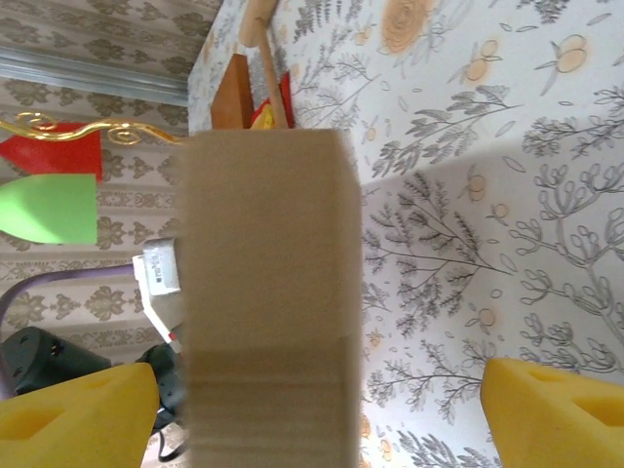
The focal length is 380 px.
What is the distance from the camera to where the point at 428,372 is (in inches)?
9.00

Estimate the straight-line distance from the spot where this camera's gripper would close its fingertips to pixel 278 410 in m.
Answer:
0.013

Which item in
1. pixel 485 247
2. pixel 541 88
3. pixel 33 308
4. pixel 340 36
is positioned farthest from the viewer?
pixel 33 308

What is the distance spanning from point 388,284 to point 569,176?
13.0cm

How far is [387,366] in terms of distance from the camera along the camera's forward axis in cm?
26.0

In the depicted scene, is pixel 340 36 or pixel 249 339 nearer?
pixel 249 339

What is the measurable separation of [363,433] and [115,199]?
709 mm

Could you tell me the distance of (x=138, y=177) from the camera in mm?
814

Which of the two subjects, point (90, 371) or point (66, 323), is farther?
point (66, 323)

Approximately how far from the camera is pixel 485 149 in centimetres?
19.5

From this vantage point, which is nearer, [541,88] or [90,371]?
[541,88]

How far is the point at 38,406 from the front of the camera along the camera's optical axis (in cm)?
7.1

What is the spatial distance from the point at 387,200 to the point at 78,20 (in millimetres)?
684

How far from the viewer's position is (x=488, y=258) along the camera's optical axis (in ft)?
0.636

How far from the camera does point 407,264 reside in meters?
0.245

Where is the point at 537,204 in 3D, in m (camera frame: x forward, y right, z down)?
(0.172, 0.101, -0.013)

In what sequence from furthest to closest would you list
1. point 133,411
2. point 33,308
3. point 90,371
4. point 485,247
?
point 33,308
point 90,371
point 485,247
point 133,411

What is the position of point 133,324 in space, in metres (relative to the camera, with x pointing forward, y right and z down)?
(0.771, -0.371, 0.184)

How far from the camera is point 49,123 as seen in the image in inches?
17.09

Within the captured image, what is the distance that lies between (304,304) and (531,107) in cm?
15.4

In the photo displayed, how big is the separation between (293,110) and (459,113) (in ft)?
0.683

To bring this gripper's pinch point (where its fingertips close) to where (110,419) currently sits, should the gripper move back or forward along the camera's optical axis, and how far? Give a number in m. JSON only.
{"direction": "back", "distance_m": 0.019}

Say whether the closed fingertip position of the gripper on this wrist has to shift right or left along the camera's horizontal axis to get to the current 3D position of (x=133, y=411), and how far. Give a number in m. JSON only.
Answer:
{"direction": "left", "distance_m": 0.041}

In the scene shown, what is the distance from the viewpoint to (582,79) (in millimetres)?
156

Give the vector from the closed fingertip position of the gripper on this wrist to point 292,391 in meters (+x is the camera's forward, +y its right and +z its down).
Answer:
(-0.008, -0.006, 0.000)

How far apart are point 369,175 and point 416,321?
0.108 m

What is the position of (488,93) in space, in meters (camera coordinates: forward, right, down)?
(0.193, 0.089, -0.072)
